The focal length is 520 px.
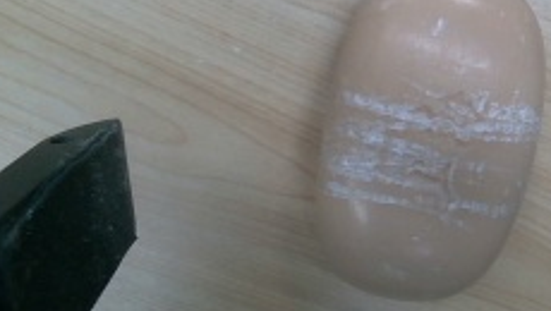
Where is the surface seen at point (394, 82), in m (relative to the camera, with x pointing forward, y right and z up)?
(0.123, 0.029, 0.018)

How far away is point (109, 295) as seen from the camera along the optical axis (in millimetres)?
166

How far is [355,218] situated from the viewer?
13.2cm

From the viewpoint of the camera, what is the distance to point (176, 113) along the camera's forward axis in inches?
6.02

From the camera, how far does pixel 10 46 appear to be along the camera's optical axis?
0.15 metres

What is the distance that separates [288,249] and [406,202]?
0.05m

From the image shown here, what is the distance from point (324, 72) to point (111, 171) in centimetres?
7.5

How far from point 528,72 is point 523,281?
0.238 ft

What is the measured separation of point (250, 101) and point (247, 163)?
18mm

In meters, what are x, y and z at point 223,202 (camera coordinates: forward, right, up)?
(0.158, -0.015, -0.014)

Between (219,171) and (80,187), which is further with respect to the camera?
(219,171)

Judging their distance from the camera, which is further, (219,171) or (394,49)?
(219,171)

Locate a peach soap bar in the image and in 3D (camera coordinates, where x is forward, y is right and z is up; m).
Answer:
[434,130], at (0.124, 0.039, 0.006)

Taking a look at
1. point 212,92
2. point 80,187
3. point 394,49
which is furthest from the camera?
point 212,92

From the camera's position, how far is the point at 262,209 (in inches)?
6.21

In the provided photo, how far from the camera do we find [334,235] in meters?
0.14

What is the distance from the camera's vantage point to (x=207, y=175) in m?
0.16

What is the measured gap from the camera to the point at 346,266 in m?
0.14
